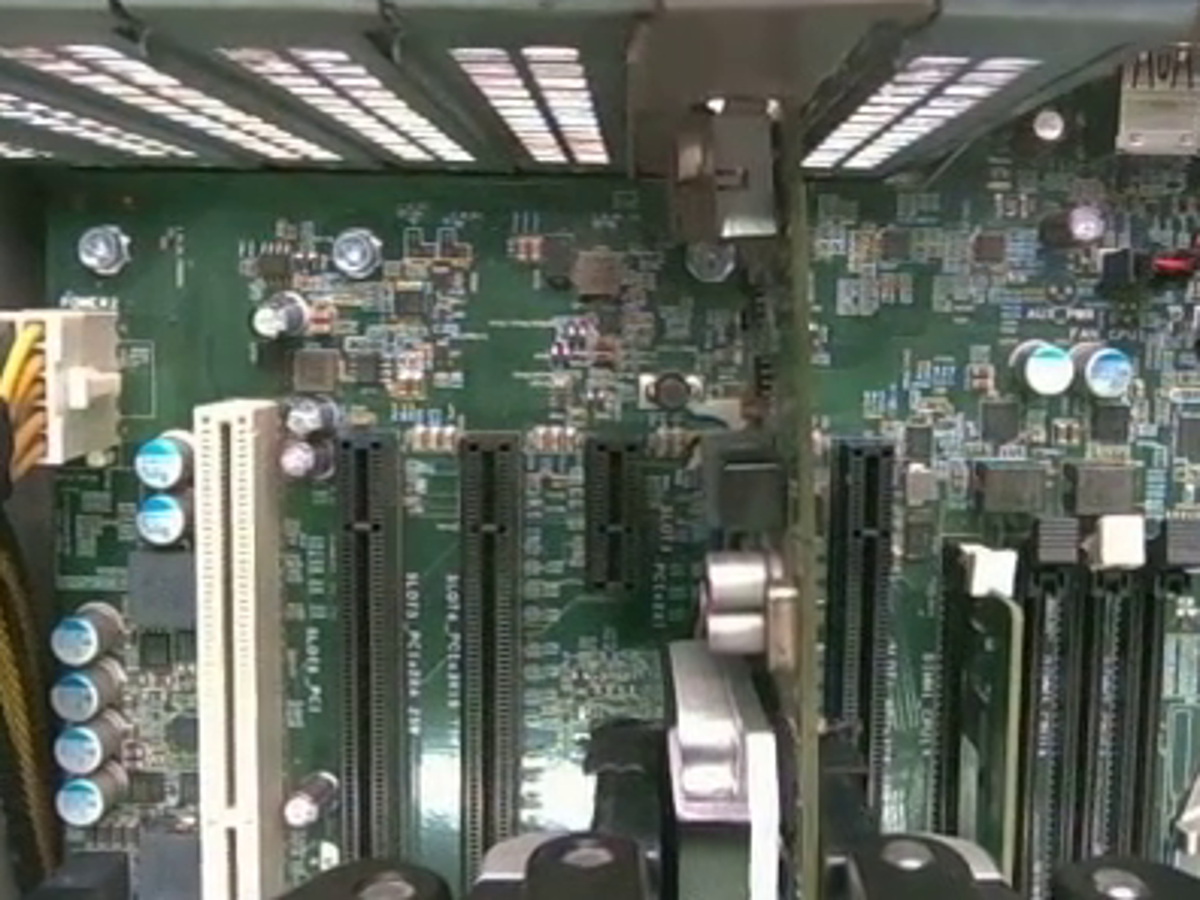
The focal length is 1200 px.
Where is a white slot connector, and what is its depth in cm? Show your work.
Pixel: (237, 437)
Endpoints: (198, 665), (283, 665)
Apparent span = 283 - 198 = 85 px
True span ≈ 1.3 cm
Depth = focal length · true span / apparent span = 1200 · 1.3 / 85 = 18.4 cm
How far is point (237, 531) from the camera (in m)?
0.189
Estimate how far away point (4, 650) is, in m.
0.189
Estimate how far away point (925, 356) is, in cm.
20.1
